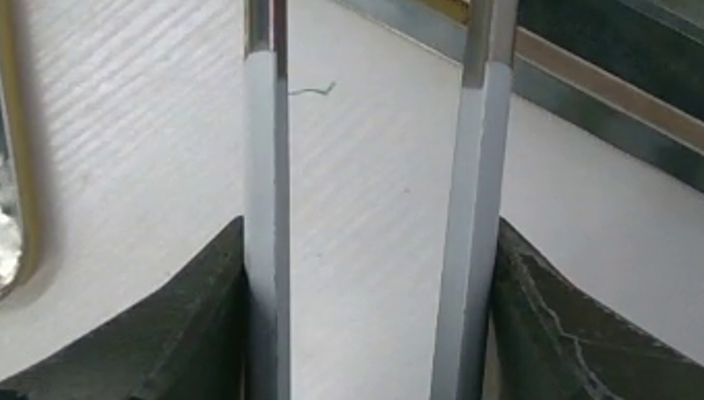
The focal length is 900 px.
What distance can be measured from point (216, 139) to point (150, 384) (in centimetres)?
20.4

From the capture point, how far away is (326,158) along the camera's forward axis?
0.276m

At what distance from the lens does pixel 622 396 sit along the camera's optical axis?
7.7cm

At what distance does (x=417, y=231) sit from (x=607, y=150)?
62mm

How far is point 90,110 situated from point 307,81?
0.071 m

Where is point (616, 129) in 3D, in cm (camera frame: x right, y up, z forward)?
(7.6, 2.0, 25.4)

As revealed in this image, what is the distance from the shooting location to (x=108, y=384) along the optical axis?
82 millimetres

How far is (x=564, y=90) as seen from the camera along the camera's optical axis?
256 millimetres

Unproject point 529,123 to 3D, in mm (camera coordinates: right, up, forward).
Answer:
(53, 23, 267)

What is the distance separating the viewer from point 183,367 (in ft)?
0.282

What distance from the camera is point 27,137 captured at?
28.8 centimetres

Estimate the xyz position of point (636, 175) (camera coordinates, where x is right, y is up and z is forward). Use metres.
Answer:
(0.085, 0.008, 0.263)

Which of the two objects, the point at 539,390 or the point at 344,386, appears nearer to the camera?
the point at 539,390

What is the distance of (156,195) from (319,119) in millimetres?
57

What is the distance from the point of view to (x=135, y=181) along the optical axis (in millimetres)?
285

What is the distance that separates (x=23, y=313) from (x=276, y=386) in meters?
0.198

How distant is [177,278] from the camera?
0.378 feet

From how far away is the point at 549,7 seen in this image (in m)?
0.264

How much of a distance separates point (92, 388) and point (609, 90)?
21.3 cm
